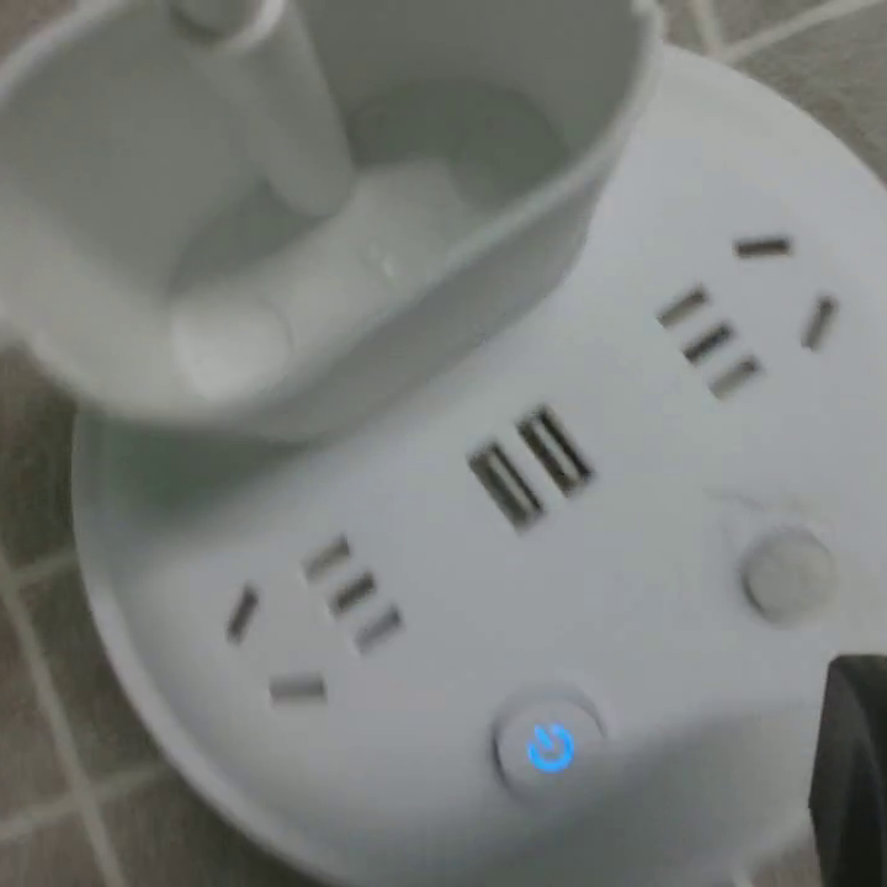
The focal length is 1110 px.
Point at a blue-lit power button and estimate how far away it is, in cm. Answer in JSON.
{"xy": [548, 734], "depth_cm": 15.5}
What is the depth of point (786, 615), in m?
0.156
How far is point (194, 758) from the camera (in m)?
0.160
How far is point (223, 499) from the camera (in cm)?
15.6
